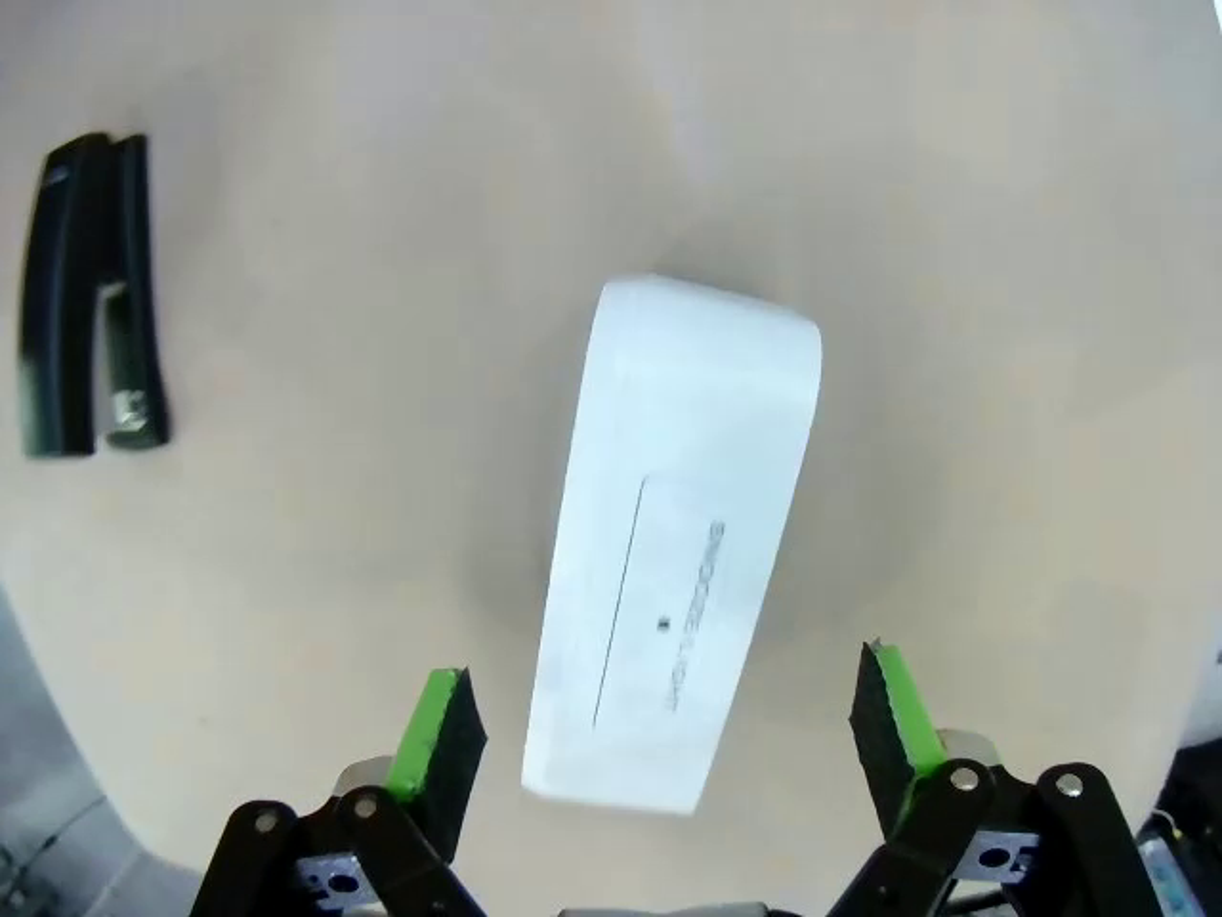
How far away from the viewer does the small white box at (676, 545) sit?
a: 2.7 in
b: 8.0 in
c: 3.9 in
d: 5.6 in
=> d: 5.6 in
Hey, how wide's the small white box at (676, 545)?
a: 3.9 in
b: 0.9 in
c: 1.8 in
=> c: 1.8 in
